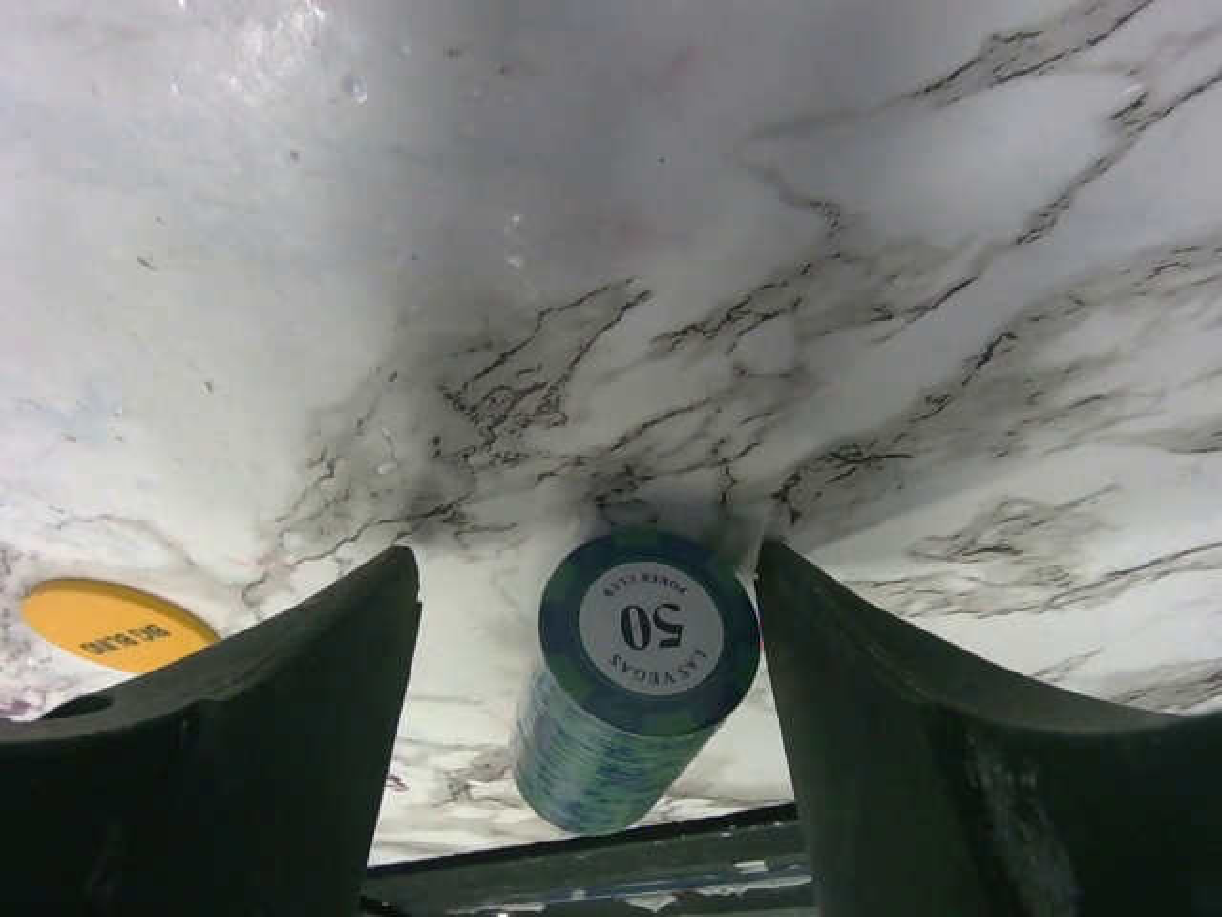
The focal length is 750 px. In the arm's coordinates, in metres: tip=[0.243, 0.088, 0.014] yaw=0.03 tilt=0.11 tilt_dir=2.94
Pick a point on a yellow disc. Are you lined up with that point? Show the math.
Yellow disc: at (111, 625)
Spot straight below the gripper: (587, 562)
Offset right in the picture: about -0.125 m
Offset up in the picture: about -0.043 m
Picture right, in the arm's axes = (cos(yaw), sin(yaw)) = (cos(0.03), sin(0.03)) = (1.000, 0.030)
Picture up, in the arm's axes = (-sin(yaw), cos(yaw)) = (-0.030, 1.000)
Move = offset right * picture right + offset up * picture up = -0.125 * (1.000, 0.030) + (-0.043) * (-0.030, 1.000) = (-0.124, -0.047) m
Goal = tip + move = (0.243, 0.088) + (-0.124, -0.047) = (0.119, 0.041) m
Distance to move = sqrt((-0.124)^2 + (-0.047)^2) = 0.133 m
Lined up (within 0.02 m)? 0.133 >= 0.02, so no
